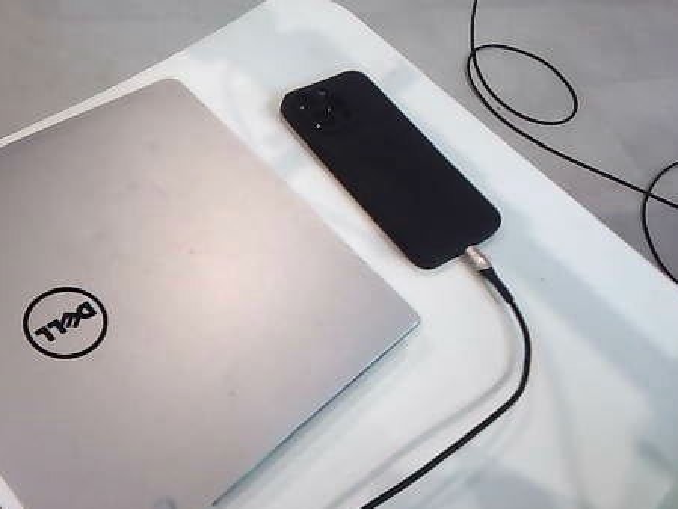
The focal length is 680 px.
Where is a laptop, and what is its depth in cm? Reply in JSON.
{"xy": [106, 296], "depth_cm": 35.2}
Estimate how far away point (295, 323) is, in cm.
36.9
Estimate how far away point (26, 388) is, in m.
0.317
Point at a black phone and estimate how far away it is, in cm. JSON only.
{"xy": [384, 160], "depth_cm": 46.3}
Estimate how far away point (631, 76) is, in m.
1.835
